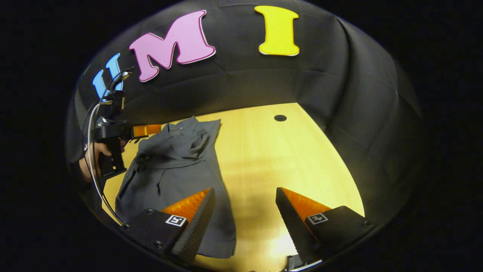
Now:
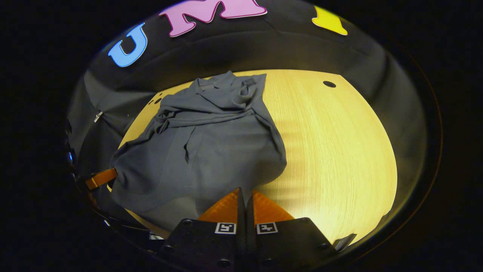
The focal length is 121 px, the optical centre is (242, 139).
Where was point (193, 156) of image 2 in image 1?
[163, 192]
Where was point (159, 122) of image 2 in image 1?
[138, 164]
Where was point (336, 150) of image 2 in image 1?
[273, 185]
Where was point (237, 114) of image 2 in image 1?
[193, 161]
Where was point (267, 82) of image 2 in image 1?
[221, 127]
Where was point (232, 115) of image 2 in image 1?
[189, 161]
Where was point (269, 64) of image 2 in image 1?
[228, 105]
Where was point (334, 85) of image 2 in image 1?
[285, 118]
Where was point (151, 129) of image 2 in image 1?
[133, 169]
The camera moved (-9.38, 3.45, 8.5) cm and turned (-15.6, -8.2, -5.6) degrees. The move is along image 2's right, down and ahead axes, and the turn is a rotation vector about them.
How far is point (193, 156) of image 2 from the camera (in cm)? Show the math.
Same point in image 1: (163, 192)
Lens distortion: too large to triangulate
Depth by eye: about 25.8 cm
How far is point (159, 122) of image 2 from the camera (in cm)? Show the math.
Same point in image 1: (138, 164)
Lens distortion: too large to triangulate
Depth by eye: about 33.7 cm
